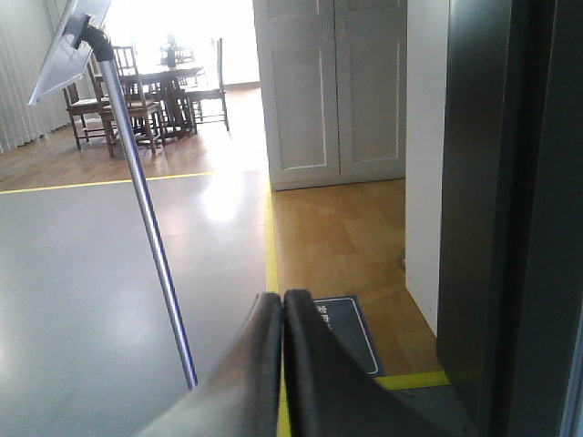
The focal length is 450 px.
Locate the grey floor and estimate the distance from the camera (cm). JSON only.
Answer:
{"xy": [92, 301], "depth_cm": 189.2}

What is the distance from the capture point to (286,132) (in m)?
2.820

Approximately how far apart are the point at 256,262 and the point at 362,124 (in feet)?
4.069

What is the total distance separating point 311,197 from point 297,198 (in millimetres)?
87

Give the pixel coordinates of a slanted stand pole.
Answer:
(150, 237)

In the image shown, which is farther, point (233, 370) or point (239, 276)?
point (239, 276)

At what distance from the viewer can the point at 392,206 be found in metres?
2.510

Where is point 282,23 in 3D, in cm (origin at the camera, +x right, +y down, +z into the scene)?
(2.1, -101.2, 256.5)

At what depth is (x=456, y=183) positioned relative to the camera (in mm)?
1117

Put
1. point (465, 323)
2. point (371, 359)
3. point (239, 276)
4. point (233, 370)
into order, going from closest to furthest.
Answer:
point (233, 370)
point (465, 323)
point (371, 359)
point (239, 276)

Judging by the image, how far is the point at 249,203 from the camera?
275.9 cm

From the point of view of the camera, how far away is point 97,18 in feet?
2.370

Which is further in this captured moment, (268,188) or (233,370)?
(268,188)

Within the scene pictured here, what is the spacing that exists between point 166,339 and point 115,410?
318 mm

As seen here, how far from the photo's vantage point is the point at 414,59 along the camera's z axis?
1433 mm

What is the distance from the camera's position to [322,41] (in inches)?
102.77

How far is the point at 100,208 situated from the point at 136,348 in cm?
158.4

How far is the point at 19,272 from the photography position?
2.230 m

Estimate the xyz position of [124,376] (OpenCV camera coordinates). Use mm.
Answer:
(-500, 571, 1458)
